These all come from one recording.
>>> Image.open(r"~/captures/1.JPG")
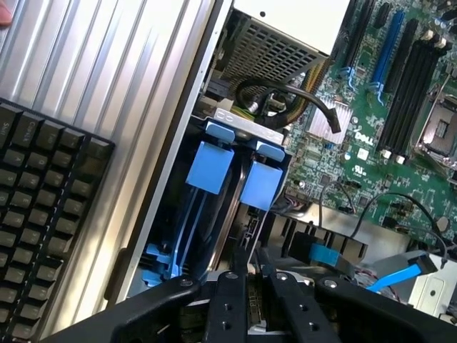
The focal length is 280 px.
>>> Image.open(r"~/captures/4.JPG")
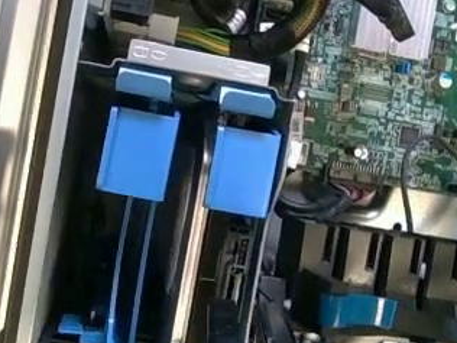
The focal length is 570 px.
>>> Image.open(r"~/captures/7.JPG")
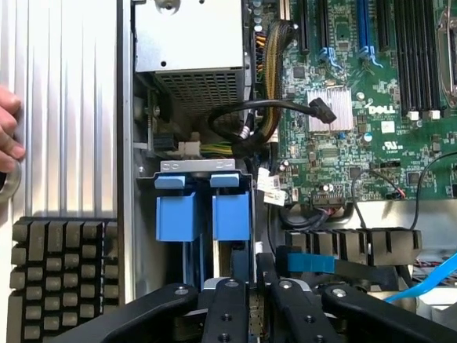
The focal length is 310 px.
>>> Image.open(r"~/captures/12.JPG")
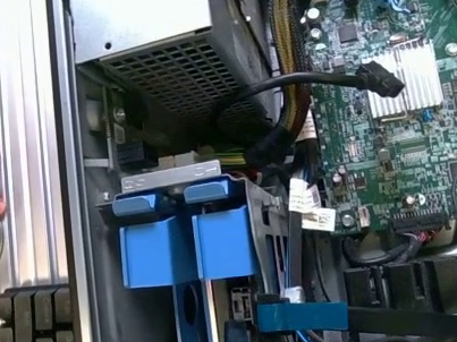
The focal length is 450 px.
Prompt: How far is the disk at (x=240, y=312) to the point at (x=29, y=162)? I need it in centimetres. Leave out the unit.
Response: 29.4

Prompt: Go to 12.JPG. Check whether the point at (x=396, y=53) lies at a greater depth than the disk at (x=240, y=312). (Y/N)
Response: Y.

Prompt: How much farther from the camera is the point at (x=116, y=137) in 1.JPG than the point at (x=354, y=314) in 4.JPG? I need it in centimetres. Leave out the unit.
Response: 5.6

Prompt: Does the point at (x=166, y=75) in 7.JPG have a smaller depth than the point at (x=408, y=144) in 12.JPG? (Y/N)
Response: Y.

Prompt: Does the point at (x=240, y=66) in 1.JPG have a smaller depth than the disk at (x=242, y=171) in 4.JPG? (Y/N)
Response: N.

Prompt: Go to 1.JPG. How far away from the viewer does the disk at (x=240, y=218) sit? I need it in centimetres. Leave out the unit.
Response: 17.2

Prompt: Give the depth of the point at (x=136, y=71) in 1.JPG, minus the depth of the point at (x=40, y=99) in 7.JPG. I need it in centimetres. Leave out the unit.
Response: -5.8

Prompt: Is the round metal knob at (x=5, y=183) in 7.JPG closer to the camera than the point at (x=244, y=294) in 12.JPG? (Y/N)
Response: N.

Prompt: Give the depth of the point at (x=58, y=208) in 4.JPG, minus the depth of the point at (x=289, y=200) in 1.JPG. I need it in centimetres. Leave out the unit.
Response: -13.9

